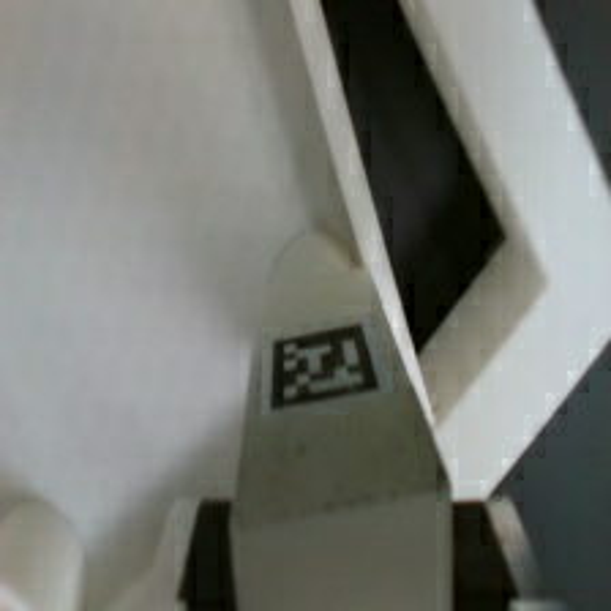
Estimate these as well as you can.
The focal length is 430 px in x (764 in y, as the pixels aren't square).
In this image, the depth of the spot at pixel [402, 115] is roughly 13.6 cm.
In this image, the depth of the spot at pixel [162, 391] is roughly 13.5 cm.
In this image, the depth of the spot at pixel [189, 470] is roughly 14.0 cm.
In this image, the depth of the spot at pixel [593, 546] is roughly 16.6 cm.
